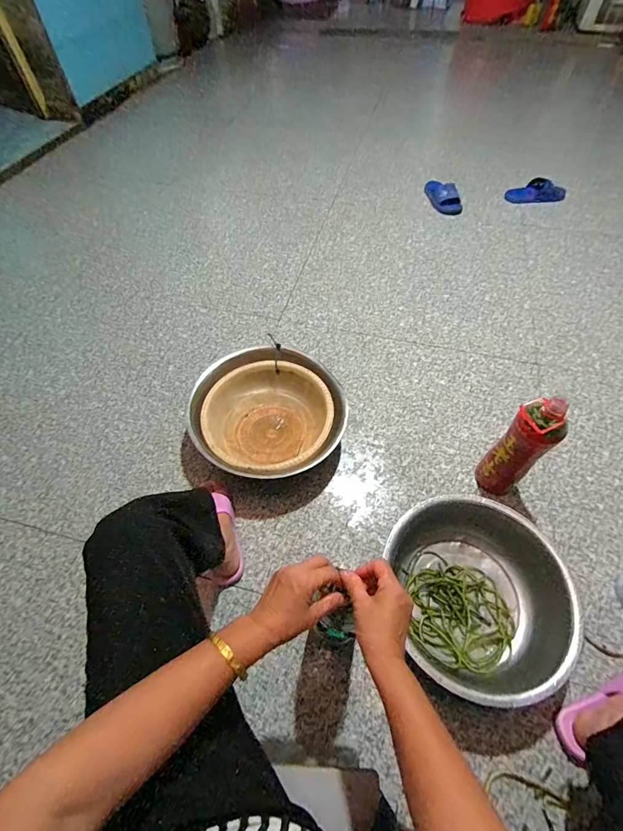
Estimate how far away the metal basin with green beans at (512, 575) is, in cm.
73.0
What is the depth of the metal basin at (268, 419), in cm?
94.4
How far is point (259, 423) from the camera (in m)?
0.892
